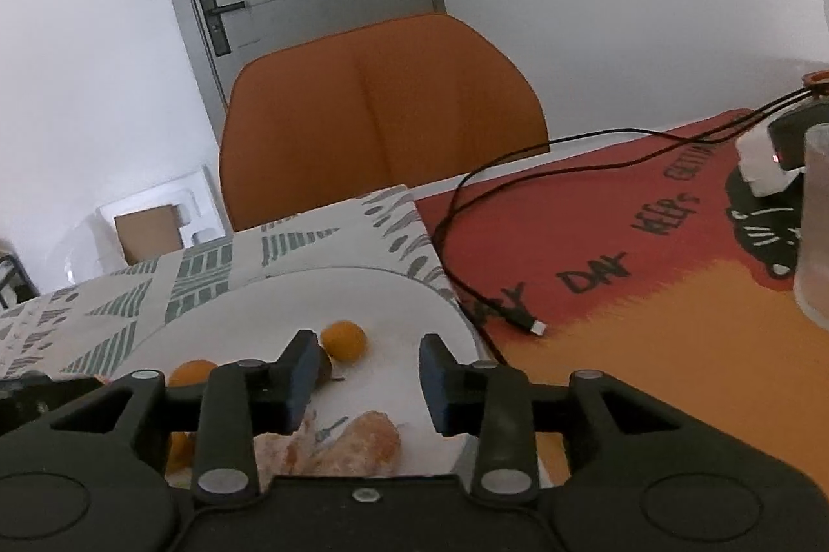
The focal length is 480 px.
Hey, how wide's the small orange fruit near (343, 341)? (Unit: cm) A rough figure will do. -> 2 cm
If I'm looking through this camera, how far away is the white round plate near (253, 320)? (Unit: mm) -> 288 mm
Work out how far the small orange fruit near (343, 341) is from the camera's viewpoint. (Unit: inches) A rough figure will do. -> 10 in
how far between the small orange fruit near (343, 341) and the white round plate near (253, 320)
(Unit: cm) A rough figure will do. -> 7 cm
